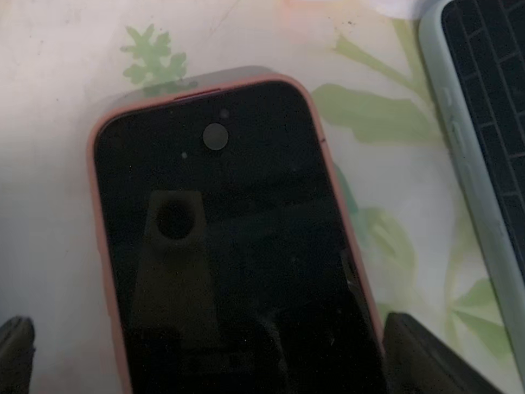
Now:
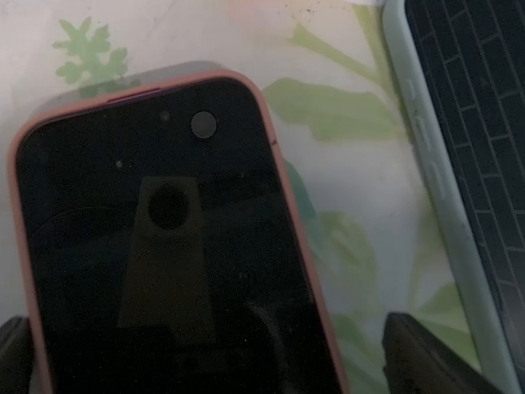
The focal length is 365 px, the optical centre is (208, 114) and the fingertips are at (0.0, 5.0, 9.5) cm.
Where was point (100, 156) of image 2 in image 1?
[167, 148]
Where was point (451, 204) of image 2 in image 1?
[486, 204]
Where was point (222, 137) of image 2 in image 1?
[273, 134]
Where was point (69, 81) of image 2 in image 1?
[134, 81]
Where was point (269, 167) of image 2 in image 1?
[318, 162]
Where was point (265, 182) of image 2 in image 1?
[313, 177]
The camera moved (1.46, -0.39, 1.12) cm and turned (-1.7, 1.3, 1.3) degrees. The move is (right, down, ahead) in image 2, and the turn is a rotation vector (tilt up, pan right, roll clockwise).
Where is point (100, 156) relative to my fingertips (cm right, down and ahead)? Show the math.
In image 1: (167, 148)
Lens distortion: small
Without the rotation = (167, 148) rotated by (1.7, -1.3, -1.3) degrees = (159, 138)
Parallax in x = 159 - 100 = 59 px
Pixels from centre = 159 - 208 = -49 px
Depth = (focal length * move right - pixels from centre * move ahead) / parallax = (365 * 1.46 - (-49) * 1.12) / 59 = (532.9 - (-54.88)) / 59 = 587.78 / 59 = 10.0 cm
Right of the camera = (x - centre x) * depth / focal length = (100 - 208) * 10.0 / 365 = -3.0 cm
Down from the camera = (y - centre y) * depth / focal length = (156 - 114) * 10.0 / 365 = 1.2 cm
From the fingertips = (right, down, depth) - fingertips = (-3.0, 1.2, 10.0) - (0.0, 5.0, 9.5) = (-3.0, -3.8, 0.5) cm
Between the fingers? no
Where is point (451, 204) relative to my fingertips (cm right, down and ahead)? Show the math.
In image 1: (486, 204)
Lens distortion: small
Without the rotation = (486, 204) rotated by (1.7, -1.3, -1.3) degrees = (473, 185)
Parallax in x = 473 - 451 = 22 px
Pixels from centre = 473 - 208 = 265 px
Depth = (focal length * move right - pixels from centre * move ahead) / parallax = (365 * 1.46 - 265 * 1.12) / 22 = (532.9 - 296.8) / 22 = 236.1 / 22 = 10.7 cm
Right of the camera ~ 7.2 cm
Down from the camera ~ 2.5 cm
From the fingertips = (right, down, depth) - fingertips = (7.2, 2.5, 10.7) - (0.0, 5.0, 9.5) = (7.2, -2.5, 1.2) cm
Between the fingers? no
